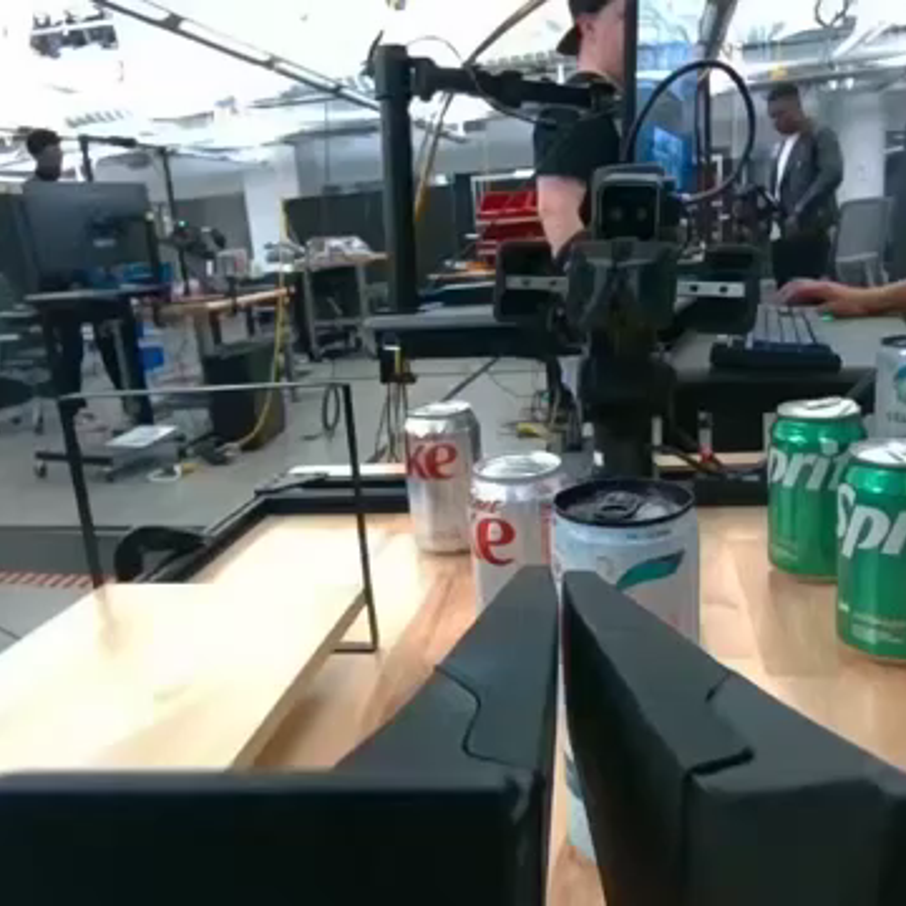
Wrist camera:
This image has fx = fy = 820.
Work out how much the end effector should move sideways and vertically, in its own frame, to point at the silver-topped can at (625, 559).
Shift 4.0 centimetres right and 7.7 centimetres down.
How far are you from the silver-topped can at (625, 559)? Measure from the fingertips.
Looks like 18.6 centimetres.
